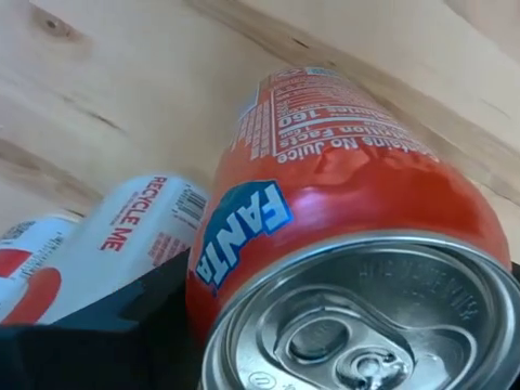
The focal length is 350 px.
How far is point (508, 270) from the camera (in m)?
0.062
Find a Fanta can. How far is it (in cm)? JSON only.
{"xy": [338, 206], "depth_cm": 6.0}
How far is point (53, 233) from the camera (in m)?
0.172
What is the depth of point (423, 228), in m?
0.060
